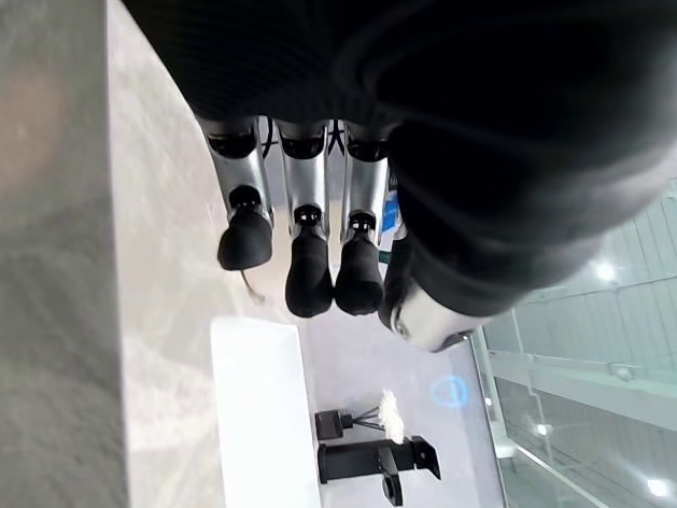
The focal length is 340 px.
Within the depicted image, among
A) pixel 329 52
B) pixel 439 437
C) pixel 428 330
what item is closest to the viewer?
pixel 329 52

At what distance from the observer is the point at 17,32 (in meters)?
0.197

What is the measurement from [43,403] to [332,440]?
464 mm

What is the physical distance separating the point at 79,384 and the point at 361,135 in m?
0.169

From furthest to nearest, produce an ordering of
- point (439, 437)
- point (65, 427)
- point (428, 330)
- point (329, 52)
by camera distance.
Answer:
1. point (439, 437)
2. point (65, 427)
3. point (428, 330)
4. point (329, 52)

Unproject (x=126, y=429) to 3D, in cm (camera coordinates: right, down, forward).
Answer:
(-9.7, 8.1, 15.3)

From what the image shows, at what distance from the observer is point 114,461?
5.90 inches

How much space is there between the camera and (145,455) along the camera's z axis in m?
0.147

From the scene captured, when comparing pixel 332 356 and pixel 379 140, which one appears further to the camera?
pixel 332 356

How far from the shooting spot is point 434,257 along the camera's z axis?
76 millimetres

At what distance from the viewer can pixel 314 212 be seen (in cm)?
14.8

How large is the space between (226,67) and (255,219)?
67 mm

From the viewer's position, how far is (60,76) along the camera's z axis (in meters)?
0.188

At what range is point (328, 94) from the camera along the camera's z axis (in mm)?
69

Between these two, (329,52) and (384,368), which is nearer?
(329,52)

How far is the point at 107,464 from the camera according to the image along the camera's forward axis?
0.491 ft

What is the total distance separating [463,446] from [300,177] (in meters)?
0.616

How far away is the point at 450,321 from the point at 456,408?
1.899 feet

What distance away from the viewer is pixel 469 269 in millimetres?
74

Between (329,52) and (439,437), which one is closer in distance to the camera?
(329,52)

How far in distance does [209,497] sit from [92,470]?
63mm

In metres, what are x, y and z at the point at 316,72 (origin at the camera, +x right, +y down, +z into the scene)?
(-0.004, -0.033, 0.063)

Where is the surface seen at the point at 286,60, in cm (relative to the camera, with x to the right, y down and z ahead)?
(-0.9, -3.4, 6.2)
